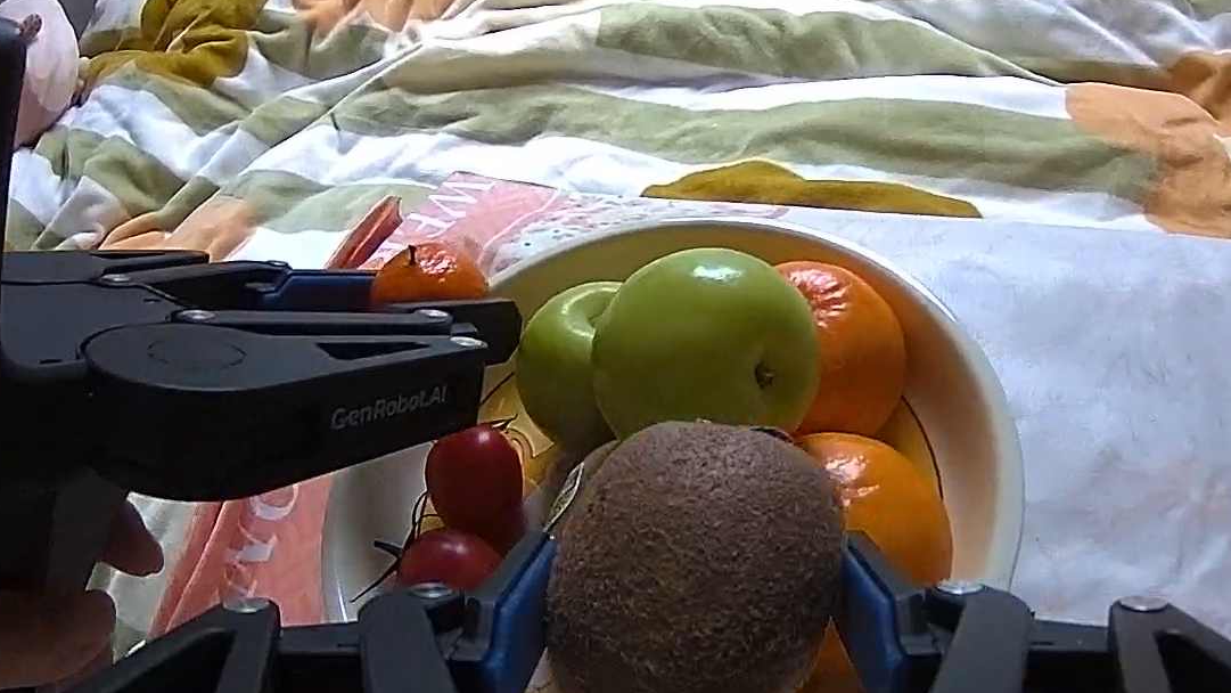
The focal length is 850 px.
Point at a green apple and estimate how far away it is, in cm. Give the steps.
Location: (704, 334)
Endpoints: (592, 346), (816, 335)
Span in the image = √((816 - 592)² + (346 - 335)²) = 224 px
Actual span ≈ 5.3 cm
Depth = focal length · actual span / span in the image = 850 · 5.3 / 224 = 20.1 cm
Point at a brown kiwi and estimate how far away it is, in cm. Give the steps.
Location: (697, 561)
Endpoints: (551, 574), (829, 618)
Span in the image = √((829 - 551)² + (618 - 574)²) = 281 px
Actual span ≈ 4.1 cm
Depth = focal length · actual span / span in the image = 850 · 4.1 / 281 = 12.4 cm
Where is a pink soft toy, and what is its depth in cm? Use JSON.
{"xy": [51, 62], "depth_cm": 75.6}
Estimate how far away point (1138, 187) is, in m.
0.540
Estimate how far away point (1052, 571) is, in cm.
22.2
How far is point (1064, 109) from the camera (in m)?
0.591
